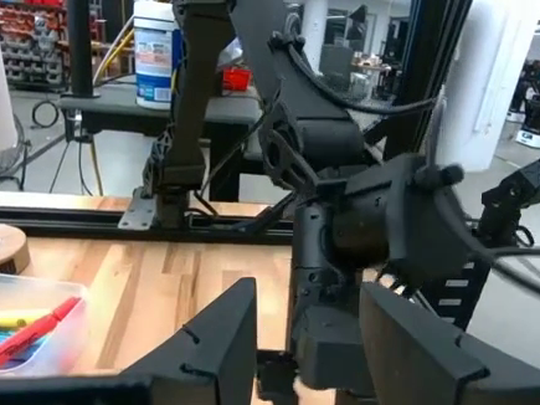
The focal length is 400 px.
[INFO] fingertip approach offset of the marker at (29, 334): 0.223 m
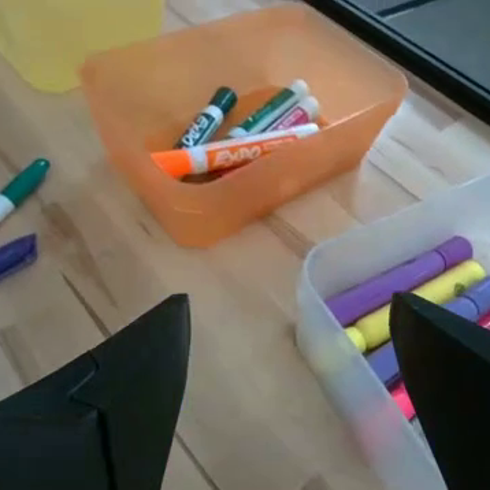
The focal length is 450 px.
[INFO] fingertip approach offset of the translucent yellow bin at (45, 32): 0.237 m
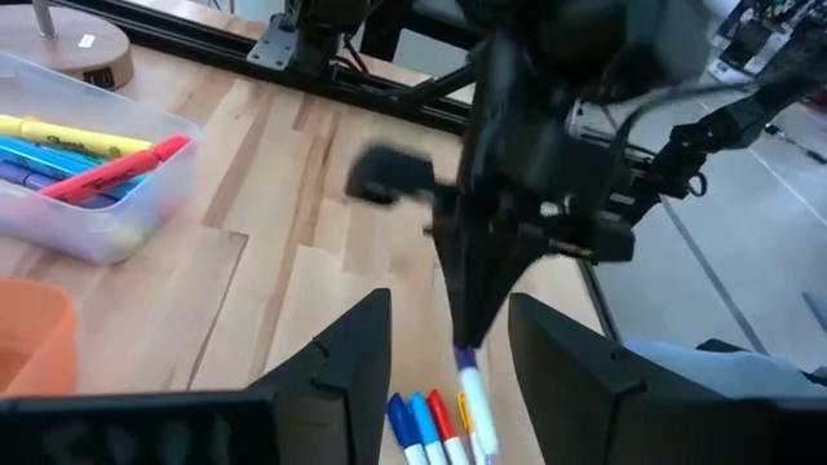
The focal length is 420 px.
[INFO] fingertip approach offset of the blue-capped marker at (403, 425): 0.137 m
